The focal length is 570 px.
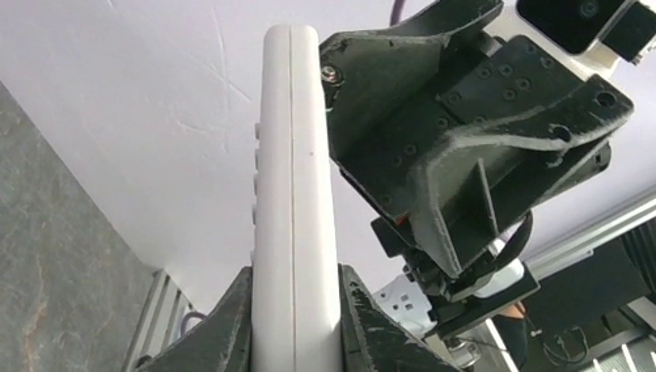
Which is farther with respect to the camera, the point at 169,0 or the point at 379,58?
the point at 169,0

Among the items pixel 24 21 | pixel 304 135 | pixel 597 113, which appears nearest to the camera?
pixel 304 135

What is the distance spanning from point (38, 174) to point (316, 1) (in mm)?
412

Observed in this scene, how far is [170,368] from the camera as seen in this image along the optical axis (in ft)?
0.27

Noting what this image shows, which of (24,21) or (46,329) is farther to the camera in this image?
(24,21)

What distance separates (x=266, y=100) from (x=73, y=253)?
584 mm

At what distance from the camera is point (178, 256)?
85.3 cm

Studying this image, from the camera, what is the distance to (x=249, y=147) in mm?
806

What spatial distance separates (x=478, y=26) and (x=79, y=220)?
23.42 inches

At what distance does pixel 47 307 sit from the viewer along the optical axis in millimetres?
548

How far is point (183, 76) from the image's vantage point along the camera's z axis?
0.76 meters

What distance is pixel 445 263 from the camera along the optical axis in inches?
8.39

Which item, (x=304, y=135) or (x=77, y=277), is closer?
(x=304, y=135)

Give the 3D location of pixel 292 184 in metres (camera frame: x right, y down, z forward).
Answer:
(-0.008, 0.000, 0.123)

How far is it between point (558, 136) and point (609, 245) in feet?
2.90

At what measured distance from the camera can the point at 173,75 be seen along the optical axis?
76.0 centimetres

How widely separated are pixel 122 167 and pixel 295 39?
69.0cm

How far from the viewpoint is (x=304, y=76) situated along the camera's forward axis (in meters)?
0.15

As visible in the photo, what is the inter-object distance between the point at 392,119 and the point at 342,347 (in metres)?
0.15

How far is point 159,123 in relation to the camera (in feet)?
2.55

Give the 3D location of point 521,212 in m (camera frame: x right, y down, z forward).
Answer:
(0.077, 0.011, 0.228)

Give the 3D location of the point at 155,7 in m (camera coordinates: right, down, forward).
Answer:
(-0.224, -0.231, 0.730)

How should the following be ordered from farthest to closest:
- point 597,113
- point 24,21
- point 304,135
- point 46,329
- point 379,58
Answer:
1. point 24,21
2. point 46,329
3. point 597,113
4. point 379,58
5. point 304,135
